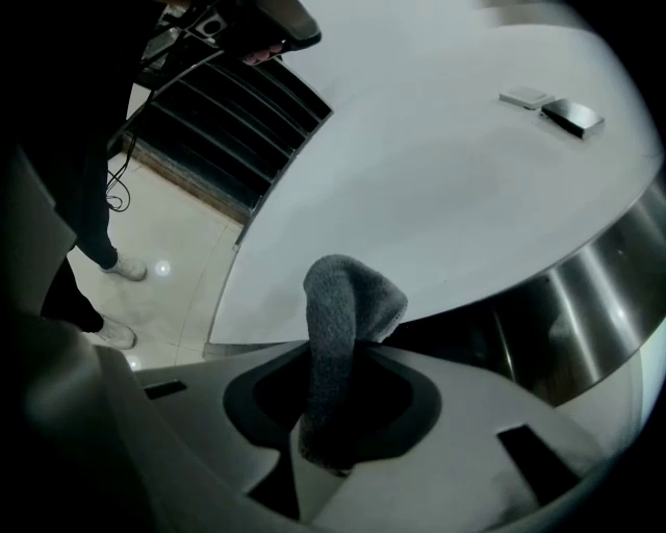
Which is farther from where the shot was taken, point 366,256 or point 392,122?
point 392,122

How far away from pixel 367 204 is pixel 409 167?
102mm

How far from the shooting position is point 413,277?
0.17 m

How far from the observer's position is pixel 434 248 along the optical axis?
16.6 cm

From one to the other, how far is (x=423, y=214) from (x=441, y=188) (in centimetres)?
4.8

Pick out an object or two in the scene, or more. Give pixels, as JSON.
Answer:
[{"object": "folded grey knitted cloth", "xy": [343, 303]}]

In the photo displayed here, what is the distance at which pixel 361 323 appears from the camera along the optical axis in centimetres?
10.3

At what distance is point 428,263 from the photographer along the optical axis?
16.5 cm

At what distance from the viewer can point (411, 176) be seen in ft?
0.75

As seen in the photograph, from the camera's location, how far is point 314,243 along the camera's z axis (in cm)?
35.5

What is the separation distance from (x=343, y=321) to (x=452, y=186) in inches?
8.67

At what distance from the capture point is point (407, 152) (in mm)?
254

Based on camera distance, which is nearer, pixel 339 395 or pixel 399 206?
pixel 339 395

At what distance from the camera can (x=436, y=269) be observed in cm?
15.6

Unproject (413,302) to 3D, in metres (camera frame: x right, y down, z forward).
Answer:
(0.089, 0.045, 0.160)

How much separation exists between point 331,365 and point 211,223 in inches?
48.09

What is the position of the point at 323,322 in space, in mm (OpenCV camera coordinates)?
(-6, 36, 91)

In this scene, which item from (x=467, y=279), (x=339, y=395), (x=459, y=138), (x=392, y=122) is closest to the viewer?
(x=339, y=395)
